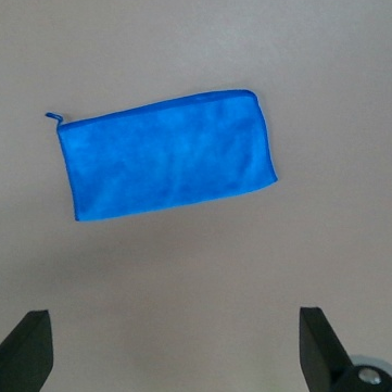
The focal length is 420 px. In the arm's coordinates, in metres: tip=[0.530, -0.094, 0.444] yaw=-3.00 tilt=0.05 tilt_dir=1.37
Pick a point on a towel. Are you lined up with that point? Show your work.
Towel: pixel (166, 154)
Where the gripper would land: (197, 155)
Gap right in the picture ≈ -0.044 m
Gap up in the picture ≈ 0.002 m
Picture right, in the arm's axes = (cos(yaw), sin(yaw)) = (cos(-3.00), sin(-3.00)) = (-0.990, -0.141)
Picture up, in the arm's axes = (-sin(yaw), cos(yaw)) = (0.141, -0.990)
Move = gap right × picture right + gap up × picture up = -0.044 × (-0.990, -0.141) + 0.002 × (0.141, -0.990) = (0.044, 0.004) m
Target = tip + move = (0.530, -0.094) + (0.044, 0.004) = (0.574, -0.090) m
Length of the move = √(0.044² + 0.004²) = 0.044 m
Lined up (within 0.02 m)? 0.044 ≥ 0.02, so no
